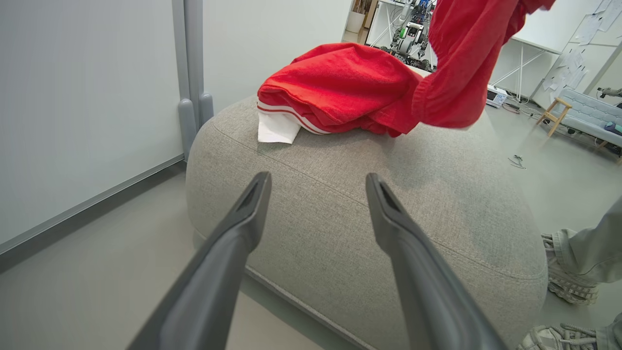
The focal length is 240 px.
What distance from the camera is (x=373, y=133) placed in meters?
0.368

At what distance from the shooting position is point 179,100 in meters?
0.577

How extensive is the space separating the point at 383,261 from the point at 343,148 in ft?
0.499

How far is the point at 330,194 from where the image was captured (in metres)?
0.296

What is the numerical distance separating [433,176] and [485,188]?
0.081m

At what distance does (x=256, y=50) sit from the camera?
74.6cm

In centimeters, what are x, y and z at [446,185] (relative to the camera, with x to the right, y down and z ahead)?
(17.7, 2.3, 31.3)

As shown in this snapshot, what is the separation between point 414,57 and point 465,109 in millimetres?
2975

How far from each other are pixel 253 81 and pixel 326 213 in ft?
2.132

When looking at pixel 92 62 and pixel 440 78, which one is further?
pixel 92 62

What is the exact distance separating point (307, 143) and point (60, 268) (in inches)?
21.14

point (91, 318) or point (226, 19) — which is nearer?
point (91, 318)

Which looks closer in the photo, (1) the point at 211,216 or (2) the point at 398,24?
(1) the point at 211,216

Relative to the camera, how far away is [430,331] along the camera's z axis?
0.174ft

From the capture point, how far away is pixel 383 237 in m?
0.086

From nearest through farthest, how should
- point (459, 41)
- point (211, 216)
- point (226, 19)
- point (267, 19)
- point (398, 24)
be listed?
1. point (459, 41)
2. point (211, 216)
3. point (226, 19)
4. point (267, 19)
5. point (398, 24)

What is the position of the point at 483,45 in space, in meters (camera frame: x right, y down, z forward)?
(0.152, -0.108, 0.206)

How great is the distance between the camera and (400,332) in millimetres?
297

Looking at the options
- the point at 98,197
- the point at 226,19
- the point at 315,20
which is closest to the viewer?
the point at 98,197

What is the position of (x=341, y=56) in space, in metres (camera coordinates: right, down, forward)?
(0.037, -0.139, 0.295)

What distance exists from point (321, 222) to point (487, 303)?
0.201 m

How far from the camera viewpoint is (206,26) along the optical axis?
55.3cm

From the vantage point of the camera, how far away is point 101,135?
17.69 inches
